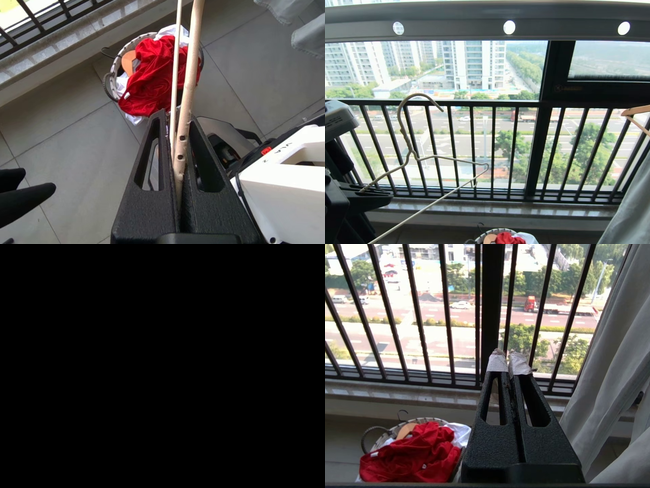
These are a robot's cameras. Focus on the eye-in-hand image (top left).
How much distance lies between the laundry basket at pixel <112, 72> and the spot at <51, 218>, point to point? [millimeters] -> roughly 827 millimeters
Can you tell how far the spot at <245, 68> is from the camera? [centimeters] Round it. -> Maybe 143 centimeters.
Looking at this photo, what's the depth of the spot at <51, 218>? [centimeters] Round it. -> Estimated at 125 centimeters.
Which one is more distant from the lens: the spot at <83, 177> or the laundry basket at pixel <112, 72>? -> The spot at <83, 177>, it's more distant.
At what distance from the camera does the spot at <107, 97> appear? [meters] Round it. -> About 1.36 meters from the camera.
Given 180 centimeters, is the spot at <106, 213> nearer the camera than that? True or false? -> True
